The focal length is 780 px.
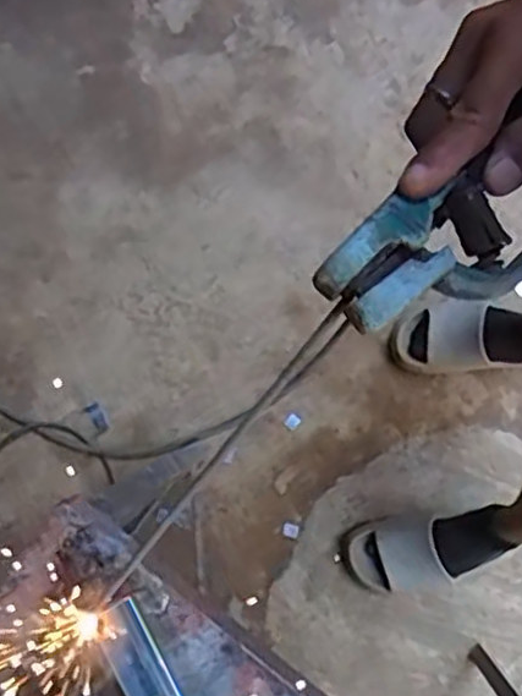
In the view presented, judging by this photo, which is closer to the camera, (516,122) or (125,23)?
(516,122)

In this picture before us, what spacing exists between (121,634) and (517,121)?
32.3cm

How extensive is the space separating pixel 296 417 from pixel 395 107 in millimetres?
604

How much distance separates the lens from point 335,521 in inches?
51.66

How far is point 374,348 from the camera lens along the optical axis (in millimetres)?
1331

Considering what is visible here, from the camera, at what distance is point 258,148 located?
1417 millimetres

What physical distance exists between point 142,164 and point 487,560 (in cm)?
90.5

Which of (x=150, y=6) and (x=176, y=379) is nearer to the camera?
(x=176, y=379)

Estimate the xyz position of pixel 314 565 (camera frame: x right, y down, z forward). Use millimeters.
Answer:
(88, 355, 1300)

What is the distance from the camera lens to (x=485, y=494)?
1.304 m

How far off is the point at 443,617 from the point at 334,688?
206 mm

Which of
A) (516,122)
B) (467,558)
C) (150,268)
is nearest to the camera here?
(516,122)

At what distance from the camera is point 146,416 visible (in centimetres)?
133.6

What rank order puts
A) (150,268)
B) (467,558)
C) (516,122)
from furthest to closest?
1. (150,268)
2. (467,558)
3. (516,122)

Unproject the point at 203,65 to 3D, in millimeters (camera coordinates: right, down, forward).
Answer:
(-110, -540, 1466)

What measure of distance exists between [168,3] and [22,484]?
3.101ft

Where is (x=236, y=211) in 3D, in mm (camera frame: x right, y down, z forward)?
(-44, -247, 1394)

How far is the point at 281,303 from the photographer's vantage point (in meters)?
1.360

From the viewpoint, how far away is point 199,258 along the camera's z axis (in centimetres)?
138.7

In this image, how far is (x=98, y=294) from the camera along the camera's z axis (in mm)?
1377

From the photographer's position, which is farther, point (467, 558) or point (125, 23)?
point (125, 23)

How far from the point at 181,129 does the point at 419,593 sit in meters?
0.913

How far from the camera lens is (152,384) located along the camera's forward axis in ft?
4.431
